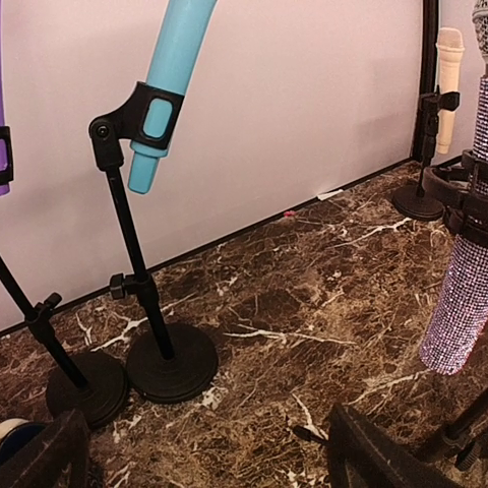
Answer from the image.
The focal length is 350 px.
**After a quarter turn to the left, which edge would the tripod stand at (89, 381) be closer to, the bottom or top?**
Bottom

**If a plan requires the glittery microphone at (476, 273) to be right of the gripper in the camera view, is that requirement met?**
Yes

